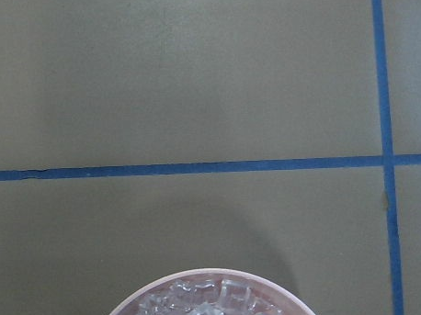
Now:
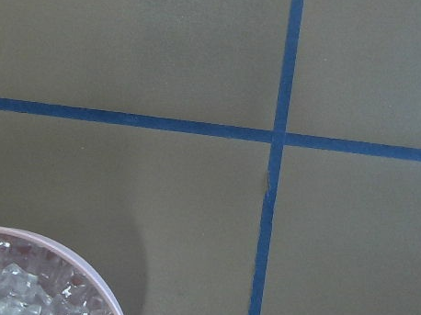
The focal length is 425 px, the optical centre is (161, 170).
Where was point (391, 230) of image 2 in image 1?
out of view
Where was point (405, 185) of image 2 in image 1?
out of view
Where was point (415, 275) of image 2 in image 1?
out of view
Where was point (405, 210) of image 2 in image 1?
out of view
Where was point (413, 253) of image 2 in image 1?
out of view
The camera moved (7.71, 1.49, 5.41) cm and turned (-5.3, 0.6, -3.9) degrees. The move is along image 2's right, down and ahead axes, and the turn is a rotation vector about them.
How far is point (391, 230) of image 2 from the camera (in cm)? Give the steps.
Same point in image 1: out of view, so can't triangulate
Depth by eye ~ 35.2 cm
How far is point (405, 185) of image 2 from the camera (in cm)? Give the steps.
Same point in image 1: out of view, so can't triangulate
Depth by eye ~ 35.0 cm
